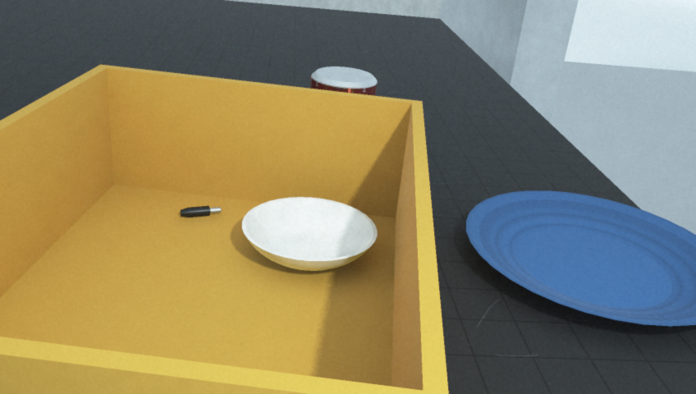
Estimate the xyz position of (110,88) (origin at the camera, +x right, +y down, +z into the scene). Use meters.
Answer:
(-0.220, -0.101, 0.611)

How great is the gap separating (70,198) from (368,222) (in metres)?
0.26

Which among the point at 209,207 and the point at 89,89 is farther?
the point at 209,207

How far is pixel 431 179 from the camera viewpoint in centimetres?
74.9

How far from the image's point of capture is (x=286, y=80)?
1.06 metres

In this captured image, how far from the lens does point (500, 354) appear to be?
1.541 ft

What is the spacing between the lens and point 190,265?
531mm

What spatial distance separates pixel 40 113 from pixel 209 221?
0.17 m

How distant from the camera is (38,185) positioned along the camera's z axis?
505 mm

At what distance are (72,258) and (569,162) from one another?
0.60m

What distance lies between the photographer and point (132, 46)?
1.17 m

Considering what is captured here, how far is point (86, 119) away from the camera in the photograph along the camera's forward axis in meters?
0.57

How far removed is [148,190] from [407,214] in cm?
29.8

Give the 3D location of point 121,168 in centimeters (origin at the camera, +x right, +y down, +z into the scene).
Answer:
(-22.1, -2.8, 64.5)

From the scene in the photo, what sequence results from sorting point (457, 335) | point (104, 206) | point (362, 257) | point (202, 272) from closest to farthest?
point (457, 335) → point (202, 272) → point (362, 257) → point (104, 206)

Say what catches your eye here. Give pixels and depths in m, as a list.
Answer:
- plate (590, 254): 0.611 m

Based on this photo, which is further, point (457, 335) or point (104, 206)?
point (104, 206)

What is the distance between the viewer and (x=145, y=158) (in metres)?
0.64
